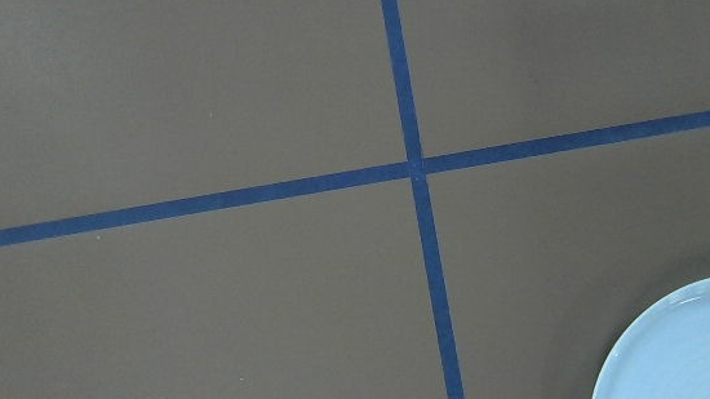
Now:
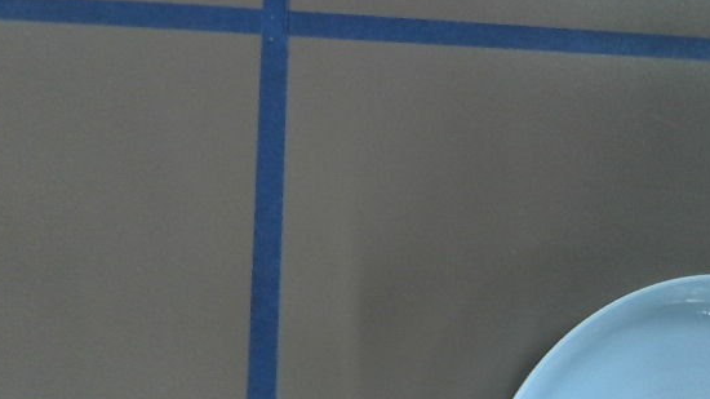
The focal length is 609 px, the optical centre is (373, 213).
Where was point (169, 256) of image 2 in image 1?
[385, 321]
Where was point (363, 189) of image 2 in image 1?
[489, 260]
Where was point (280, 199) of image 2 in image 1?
[441, 275]
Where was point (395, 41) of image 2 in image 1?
[492, 163]
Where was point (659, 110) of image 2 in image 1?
[673, 169]
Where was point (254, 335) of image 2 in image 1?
[443, 358]
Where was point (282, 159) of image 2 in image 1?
[437, 251]
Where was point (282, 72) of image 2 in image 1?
[426, 198]
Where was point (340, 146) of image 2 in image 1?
[470, 236]
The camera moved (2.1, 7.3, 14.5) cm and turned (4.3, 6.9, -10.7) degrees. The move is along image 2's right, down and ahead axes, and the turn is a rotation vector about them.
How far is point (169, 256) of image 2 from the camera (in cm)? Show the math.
Same point in image 1: (385, 321)
Lens distortion: small
Without the rotation = (385, 321) rotated by (-4.3, -6.9, 10.7) degrees = (286, 363)
Parallax in x = 286 - 169 = 117 px
Pixels from centre = 286 - 373 = -87 px
Depth = (focal length * move right - pixels from centre * move ahead) / parallax = (609 * 2.1 - (-87) * 14.5) / 117 = (1278.9 - (-1261.5)) / 117 = 2540.4 / 117 = 21.7 cm
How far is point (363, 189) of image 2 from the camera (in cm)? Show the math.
Same point in image 1: (489, 260)
Lens distortion: small
Without the rotation = (489, 260) rotated by (-4.3, -6.9, 10.7) degrees = (401, 319)
Parallax in y = 319 - 189 = 130 px
Pixels from centre = 319 - 213 = 106 px
Depth = (focal length * move down - pixels from centre * move ahead) / parallax = (609 * 7.3 - 106 * 14.5) / 130 = (4445.7 - 1537) / 130 = 2908.7 / 130 = 22.4 cm
